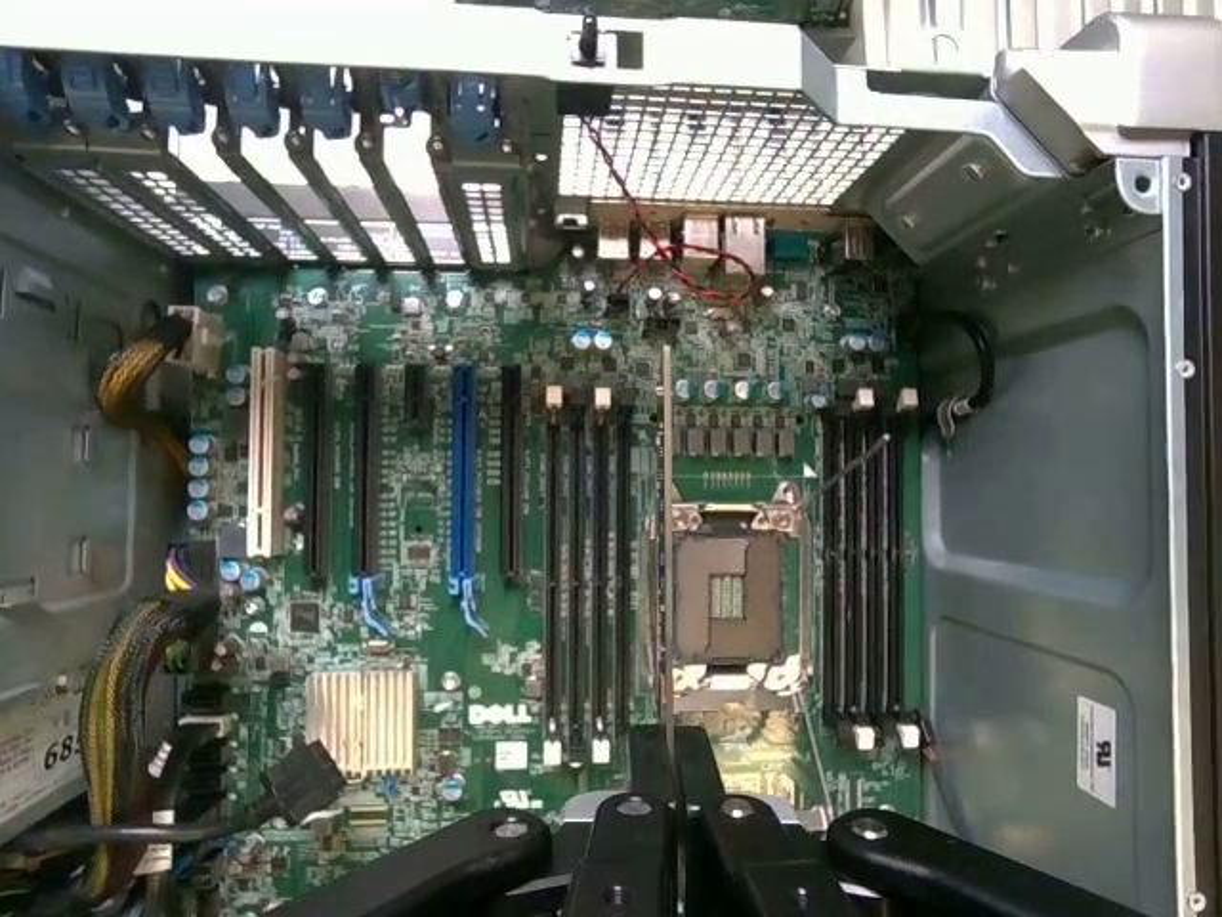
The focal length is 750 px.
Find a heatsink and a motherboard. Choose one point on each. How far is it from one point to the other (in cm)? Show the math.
Heatsink: at (358, 711), depth: about 31.6 cm
Motherboard: at (426, 495), depth: about 32.7 cm
Offset across the image: about 9.5 cm
Depth offset = 32.7 - 31.6 = 1.1 cm
Distance = sqrt(offset across the image^2 + depth offset^2) = sqrt(9.5^2 + 1.1^2) = 9.6 cm
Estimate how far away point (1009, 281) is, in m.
0.28
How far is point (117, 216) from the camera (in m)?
0.26
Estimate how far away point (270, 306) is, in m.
0.32
